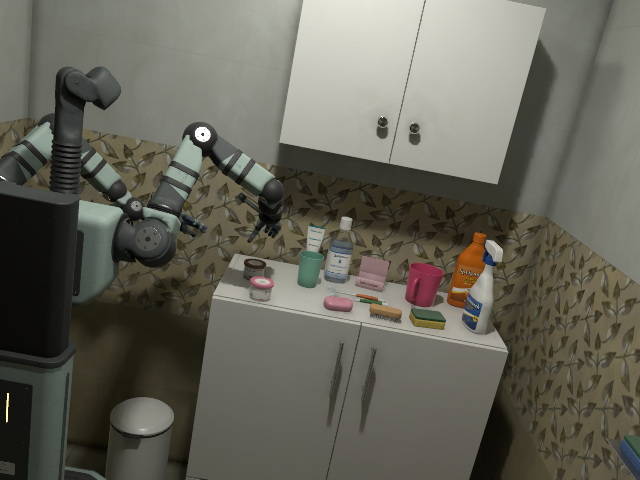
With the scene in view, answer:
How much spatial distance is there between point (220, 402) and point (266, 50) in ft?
3.571

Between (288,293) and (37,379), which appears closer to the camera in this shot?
(37,379)

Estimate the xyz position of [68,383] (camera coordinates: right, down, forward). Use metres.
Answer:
(-0.576, 0.329, 1.358)

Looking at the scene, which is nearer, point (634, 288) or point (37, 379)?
point (37, 379)

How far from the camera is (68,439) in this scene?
2.285 metres

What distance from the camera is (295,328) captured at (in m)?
1.686

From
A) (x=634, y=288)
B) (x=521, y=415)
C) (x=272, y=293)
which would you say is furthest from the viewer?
(x=521, y=415)

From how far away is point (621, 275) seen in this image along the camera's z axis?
1.460 meters

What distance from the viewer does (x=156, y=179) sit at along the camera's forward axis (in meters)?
1.985

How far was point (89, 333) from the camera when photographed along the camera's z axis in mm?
2154

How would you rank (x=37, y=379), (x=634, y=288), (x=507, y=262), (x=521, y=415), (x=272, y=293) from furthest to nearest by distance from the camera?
1. (x=507, y=262)
2. (x=521, y=415)
3. (x=272, y=293)
4. (x=634, y=288)
5. (x=37, y=379)

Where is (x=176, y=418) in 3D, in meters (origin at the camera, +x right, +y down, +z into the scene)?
(-0.543, 0.676, 2.245)

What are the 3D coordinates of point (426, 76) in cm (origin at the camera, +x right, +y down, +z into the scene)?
(30.0, -46.1, 167.3)

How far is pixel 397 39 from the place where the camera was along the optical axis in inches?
64.84

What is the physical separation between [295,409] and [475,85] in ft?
3.524

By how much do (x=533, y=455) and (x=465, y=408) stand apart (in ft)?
0.812

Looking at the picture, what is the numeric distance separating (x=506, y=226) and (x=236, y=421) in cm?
108.1

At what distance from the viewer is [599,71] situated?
1794 millimetres

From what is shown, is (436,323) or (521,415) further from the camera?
(521,415)

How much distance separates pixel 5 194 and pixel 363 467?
1261mm

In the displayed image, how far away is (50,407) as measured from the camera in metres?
1.314

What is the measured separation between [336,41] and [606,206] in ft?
2.831

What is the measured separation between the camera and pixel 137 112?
1.923 metres
